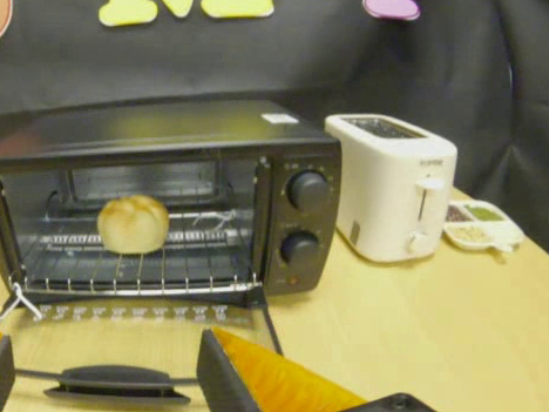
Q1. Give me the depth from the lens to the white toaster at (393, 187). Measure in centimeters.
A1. approx. 43.1 centimeters

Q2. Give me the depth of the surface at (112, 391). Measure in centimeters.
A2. approx. 23.5 centimeters

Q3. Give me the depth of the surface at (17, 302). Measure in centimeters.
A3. approx. 30.2 centimeters

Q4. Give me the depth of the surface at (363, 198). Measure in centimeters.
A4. approx. 47.2 centimeters

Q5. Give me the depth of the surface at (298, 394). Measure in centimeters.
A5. approx. 10.4 centimeters

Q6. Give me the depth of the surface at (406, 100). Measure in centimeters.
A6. approx. 82.9 centimeters

